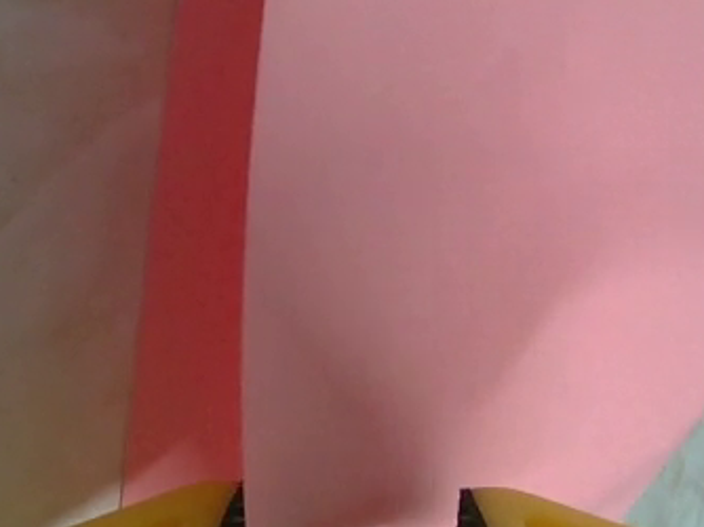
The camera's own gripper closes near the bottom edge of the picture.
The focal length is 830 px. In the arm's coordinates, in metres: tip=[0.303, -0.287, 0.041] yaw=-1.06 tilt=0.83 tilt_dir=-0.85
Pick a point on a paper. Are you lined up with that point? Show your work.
Paper: pixel (576, 89)
Spot straight below the gripper: (326, 505)
Offset right in the image ≈ 0.038 m
Offset up in the image ≈ 0.045 m
Image right, in the arm's axes = (cos(yaw), sin(yaw)) = (cos(-1.06), sin(-1.06)) = (0.489, -0.872)
Image up, in the arm's axes = (-sin(yaw), cos(yaw)) = (0.872, 0.489)
Move = offset right · image right + offset up · image up = 0.038 · (0.489, -0.872) + 0.045 · (0.872, 0.489) = (0.058, -0.011) m
Target = tip + move = (0.303, -0.287) + (0.058, -0.011) = (0.361, -0.298) m
Distance to move = √(0.058² + (-0.011)²) = 0.059 m
Lined up (within 0.02 m)? 0.059 ≥ 0.02, so no
